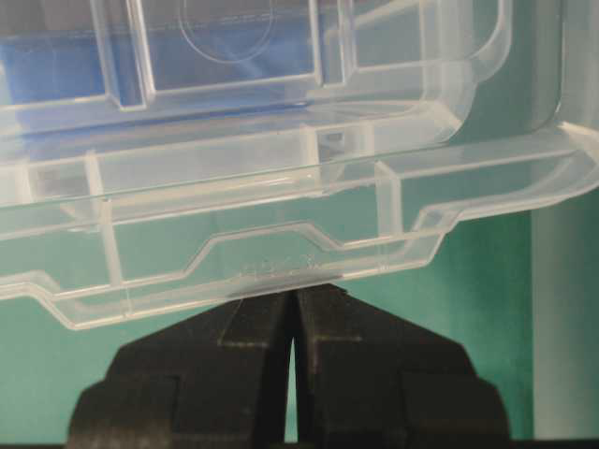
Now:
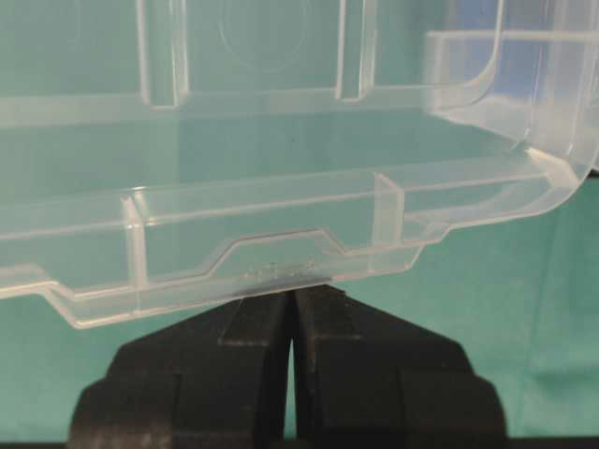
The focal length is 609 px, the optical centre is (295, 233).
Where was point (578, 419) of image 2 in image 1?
out of view
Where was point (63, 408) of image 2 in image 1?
out of view
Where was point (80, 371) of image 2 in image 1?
out of view
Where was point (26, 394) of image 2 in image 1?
out of view
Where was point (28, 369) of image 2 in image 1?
out of view
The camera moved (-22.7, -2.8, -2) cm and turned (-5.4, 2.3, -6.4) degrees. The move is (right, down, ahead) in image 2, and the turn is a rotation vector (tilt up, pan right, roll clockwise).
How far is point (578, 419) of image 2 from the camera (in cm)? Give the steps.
Same point in image 1: out of view, so can't triangulate
Depth ≈ 45.0 cm
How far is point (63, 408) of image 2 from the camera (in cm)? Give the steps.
Same point in image 1: out of view, so can't triangulate
Depth ≈ 34.5 cm
